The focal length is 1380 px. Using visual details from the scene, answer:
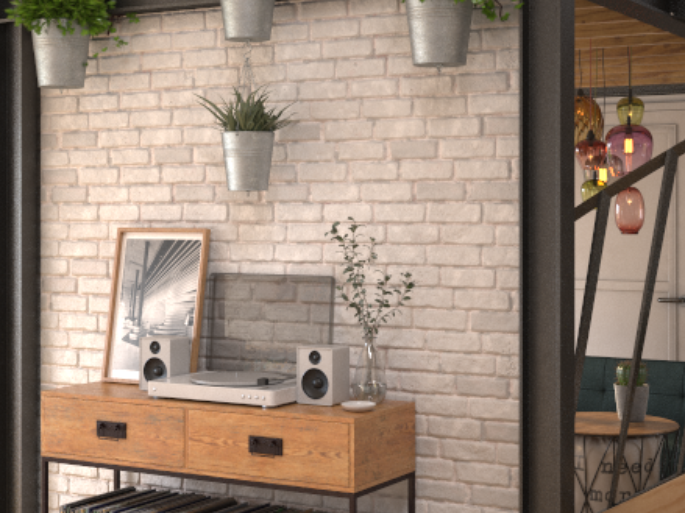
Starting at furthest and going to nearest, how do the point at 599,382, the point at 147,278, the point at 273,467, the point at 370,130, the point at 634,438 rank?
the point at 599,382 → the point at 634,438 → the point at 147,278 → the point at 370,130 → the point at 273,467

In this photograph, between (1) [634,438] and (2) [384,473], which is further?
(1) [634,438]

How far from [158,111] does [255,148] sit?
25.4 inches

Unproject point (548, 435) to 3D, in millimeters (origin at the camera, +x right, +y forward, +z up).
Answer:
(651, 4421, -566)

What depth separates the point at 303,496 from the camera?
16.1 ft

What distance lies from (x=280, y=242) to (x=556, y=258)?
1.05m

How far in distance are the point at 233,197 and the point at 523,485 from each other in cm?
148

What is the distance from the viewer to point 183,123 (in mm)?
5118

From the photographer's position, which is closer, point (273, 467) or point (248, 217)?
point (273, 467)

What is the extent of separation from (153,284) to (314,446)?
1.10 meters

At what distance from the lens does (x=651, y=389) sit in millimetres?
7635

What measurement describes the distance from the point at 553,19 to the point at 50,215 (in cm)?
220

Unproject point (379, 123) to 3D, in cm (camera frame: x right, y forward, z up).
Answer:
(13, 472, 45)

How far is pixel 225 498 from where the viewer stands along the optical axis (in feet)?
16.3

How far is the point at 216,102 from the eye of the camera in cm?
505

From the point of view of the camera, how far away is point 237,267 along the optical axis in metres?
5.02

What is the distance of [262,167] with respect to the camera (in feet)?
15.5

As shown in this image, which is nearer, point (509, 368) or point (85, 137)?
point (509, 368)

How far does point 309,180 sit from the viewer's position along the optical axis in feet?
16.0

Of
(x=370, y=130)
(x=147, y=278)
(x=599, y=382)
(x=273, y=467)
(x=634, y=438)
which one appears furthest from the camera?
(x=599, y=382)

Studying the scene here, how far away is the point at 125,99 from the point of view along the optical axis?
17.2 feet

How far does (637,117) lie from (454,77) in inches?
91.0

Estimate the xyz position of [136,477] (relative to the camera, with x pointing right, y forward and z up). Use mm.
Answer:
(-785, 5271, -842)
